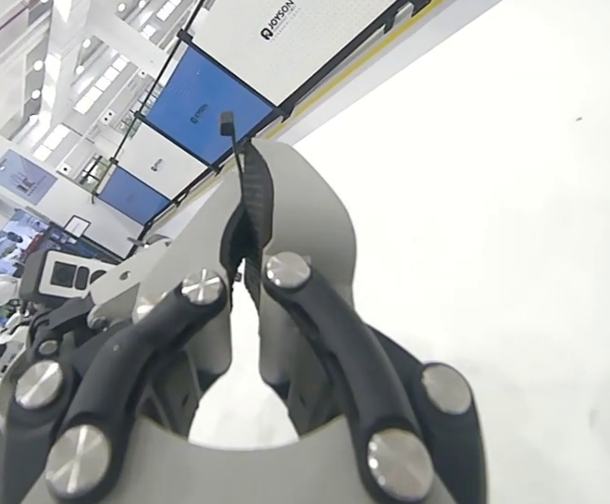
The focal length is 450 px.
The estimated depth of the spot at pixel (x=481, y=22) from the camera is 42.6 cm.
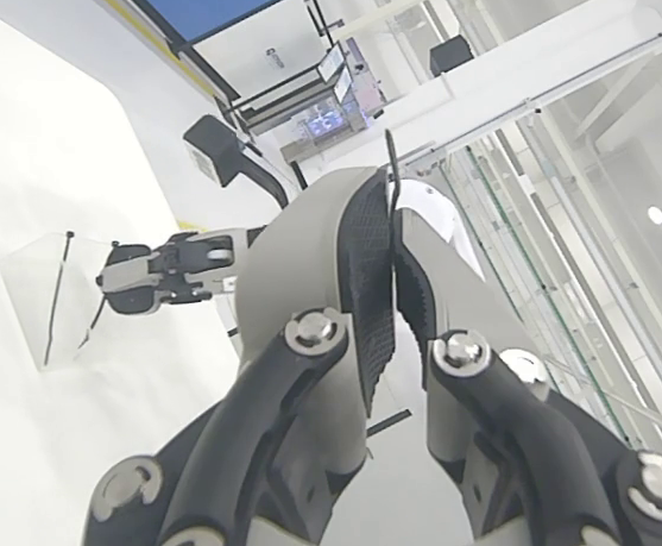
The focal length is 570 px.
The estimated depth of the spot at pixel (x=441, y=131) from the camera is 339.4 cm.
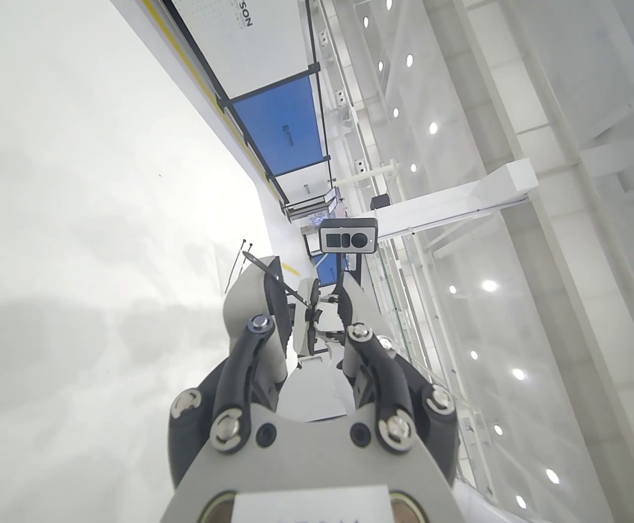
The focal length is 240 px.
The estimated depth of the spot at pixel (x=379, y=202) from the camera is 449.3 cm.
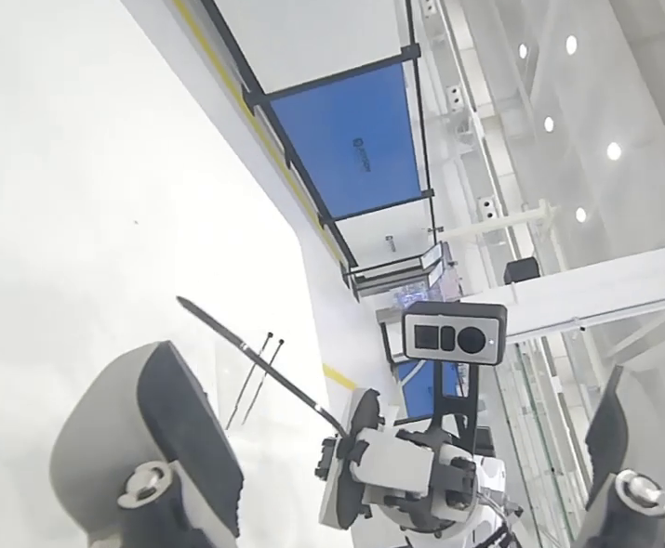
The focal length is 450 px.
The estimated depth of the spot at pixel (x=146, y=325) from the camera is 33.3 cm.
